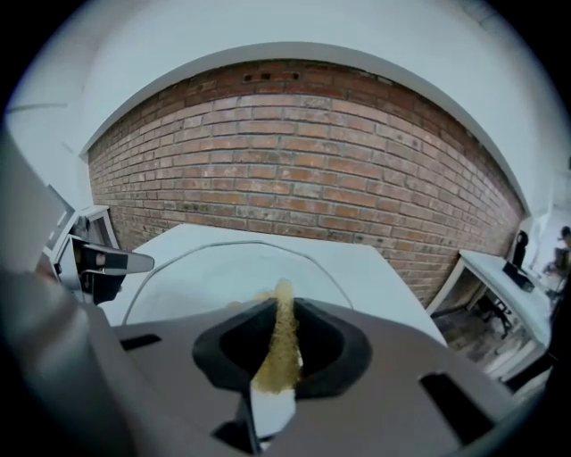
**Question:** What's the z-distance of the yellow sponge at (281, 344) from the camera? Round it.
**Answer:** 9 cm

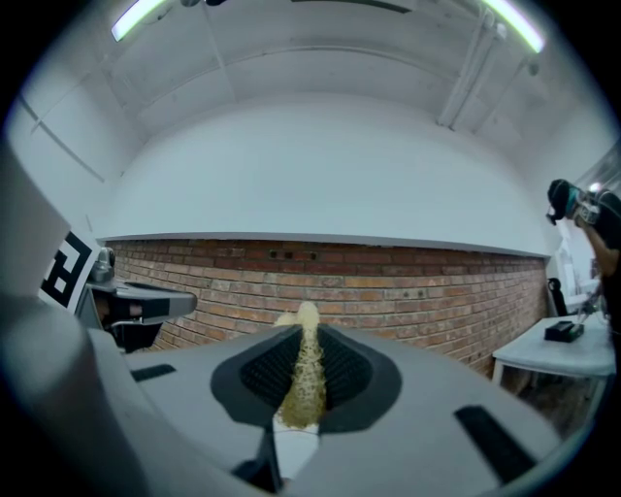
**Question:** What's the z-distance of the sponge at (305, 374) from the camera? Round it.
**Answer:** 9 cm

